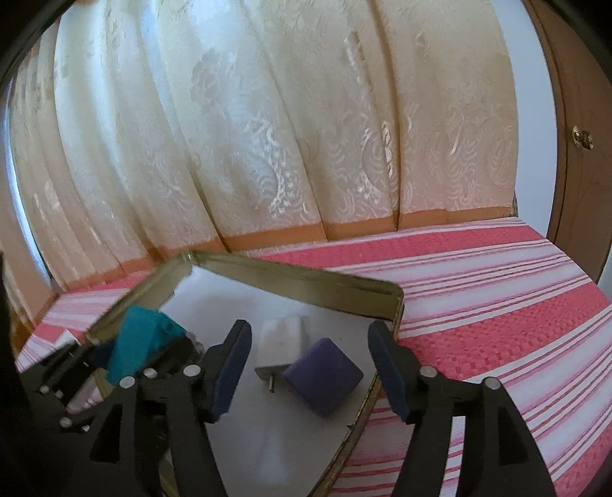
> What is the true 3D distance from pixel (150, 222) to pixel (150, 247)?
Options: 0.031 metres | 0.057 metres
0.057 metres
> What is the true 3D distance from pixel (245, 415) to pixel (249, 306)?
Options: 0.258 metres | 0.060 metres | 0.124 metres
0.124 metres
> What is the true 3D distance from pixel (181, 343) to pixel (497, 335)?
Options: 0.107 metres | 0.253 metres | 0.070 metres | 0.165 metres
0.253 metres
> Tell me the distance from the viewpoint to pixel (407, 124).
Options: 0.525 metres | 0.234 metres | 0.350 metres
0.234 metres
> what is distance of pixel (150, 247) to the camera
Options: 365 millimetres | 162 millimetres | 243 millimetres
365 millimetres
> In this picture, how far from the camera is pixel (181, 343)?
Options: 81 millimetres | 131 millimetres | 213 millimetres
131 millimetres
